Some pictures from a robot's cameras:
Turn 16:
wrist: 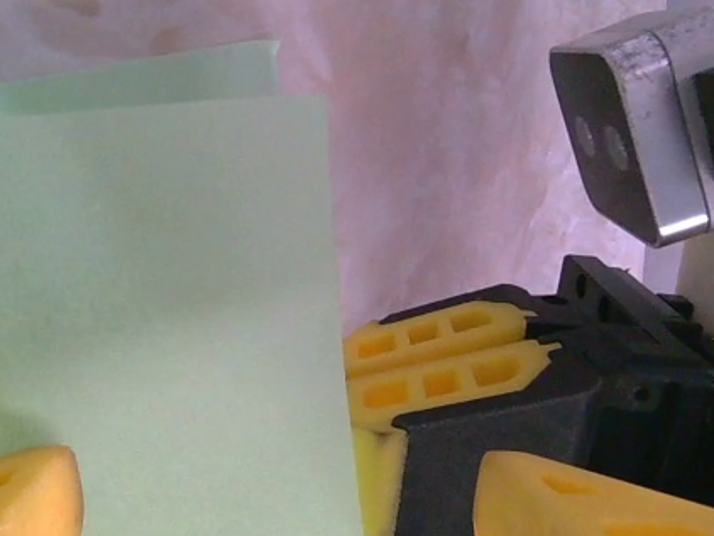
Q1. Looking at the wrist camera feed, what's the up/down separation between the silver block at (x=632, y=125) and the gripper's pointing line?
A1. 3.8 centimeters up.

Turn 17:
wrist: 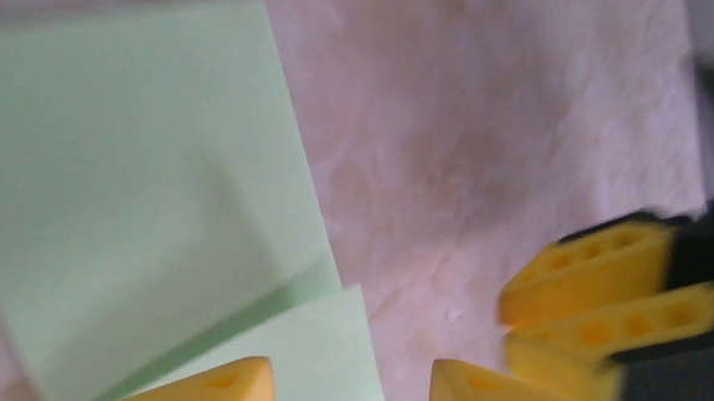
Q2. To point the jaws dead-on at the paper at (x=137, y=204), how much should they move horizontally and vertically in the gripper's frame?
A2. Translate 6.2 centimeters to the left and 1.2 centimeters up.

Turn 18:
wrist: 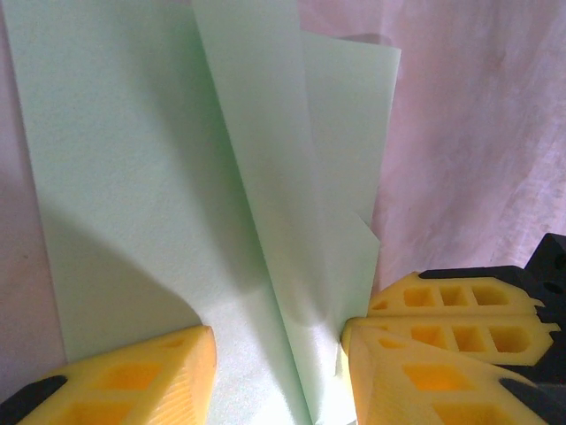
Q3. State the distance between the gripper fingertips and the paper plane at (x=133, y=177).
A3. The fingertips are 5.7 centimeters from the paper plane at (x=133, y=177).

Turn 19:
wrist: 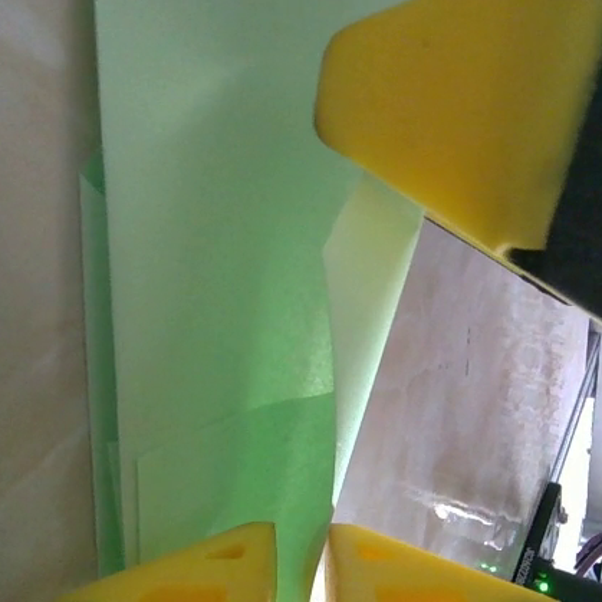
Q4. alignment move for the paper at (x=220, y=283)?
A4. Shift it 1.4 centimeters to the left and 3.8 centimeters up.

